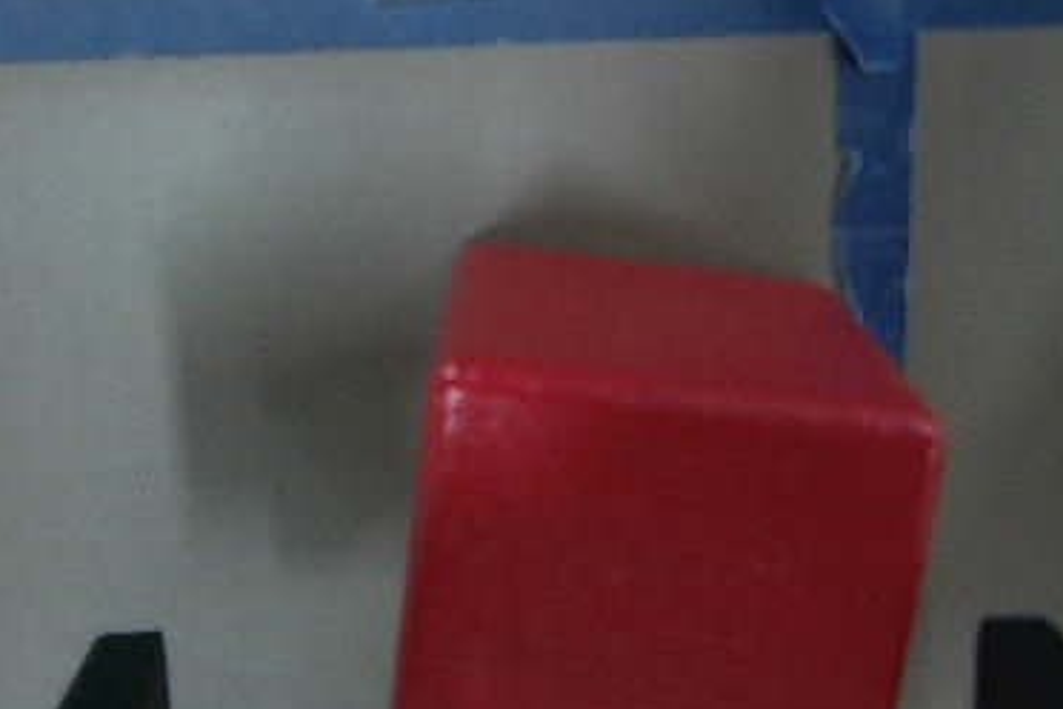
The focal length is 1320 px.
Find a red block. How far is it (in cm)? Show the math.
Position in the image: (667, 550)
Opposite edges: (417, 523), (921, 586)
Size in the image = sqrt((921 - 417)^2 + (586 - 523)^2) = 508 px
True size: about 4.8 cm
Depth = focal length * true size / size in the image = 1320 * 4.8 / 508 = 12.5 cm
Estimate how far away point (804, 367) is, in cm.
13.3
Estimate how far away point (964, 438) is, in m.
0.170
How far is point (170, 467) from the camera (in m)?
0.174
